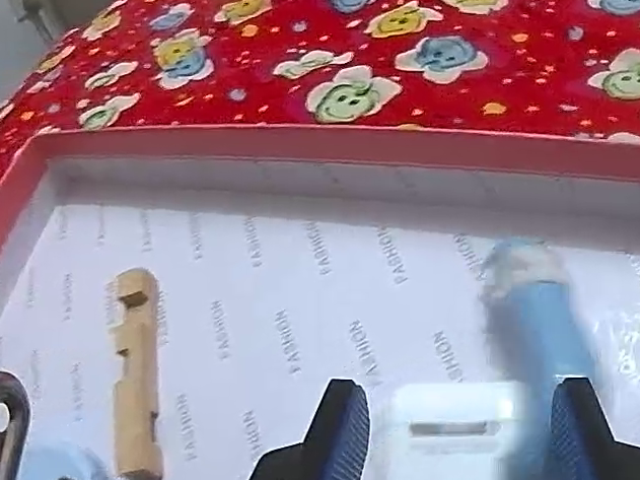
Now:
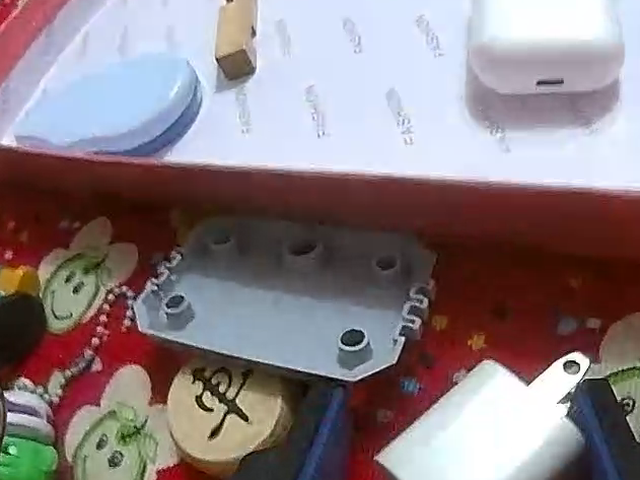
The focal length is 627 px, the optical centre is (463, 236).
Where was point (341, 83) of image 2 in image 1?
out of view
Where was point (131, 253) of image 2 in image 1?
out of view
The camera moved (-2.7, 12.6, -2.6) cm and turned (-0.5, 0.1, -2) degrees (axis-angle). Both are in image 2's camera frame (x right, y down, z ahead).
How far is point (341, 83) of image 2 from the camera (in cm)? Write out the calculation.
In image 1: out of view, so can't triangulate
Depth by eye ~ 18.7 cm
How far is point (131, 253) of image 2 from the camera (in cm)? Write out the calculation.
In image 1: out of view, so can't triangulate
Depth by eye ~ 16.4 cm
